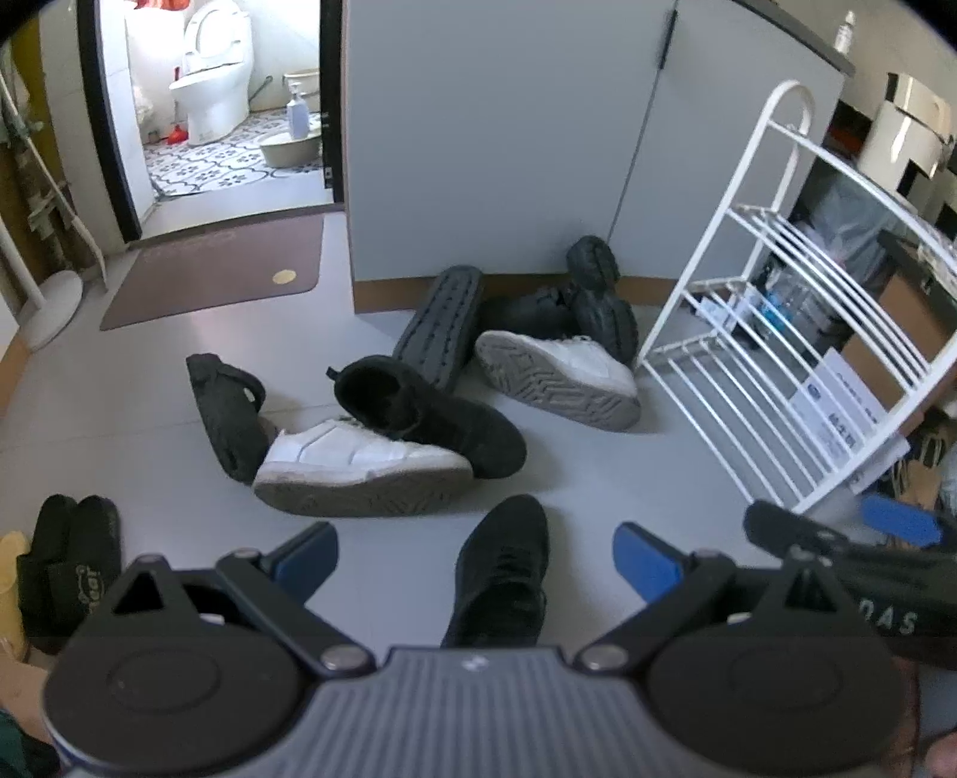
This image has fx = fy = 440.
(1) Which side of the dark slipper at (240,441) needs a block so the chunky black shoe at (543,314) can't slide sideways into it, left or right, from the camera's view?
Solution: Right
(2) Scanning the photo bottom row first and moving up, which gets encountered earlier, the dark slipper or the chunky black shoe?
Solution: The dark slipper
(3) Poking the dark slipper so it drifts toward the white sneaker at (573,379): left or right side, as the camera sees it?
Solution: Left
(4) Trimming the picture strip by strip from its top, does the chunky black shoe survive longer than the dark slipper?
Solution: No
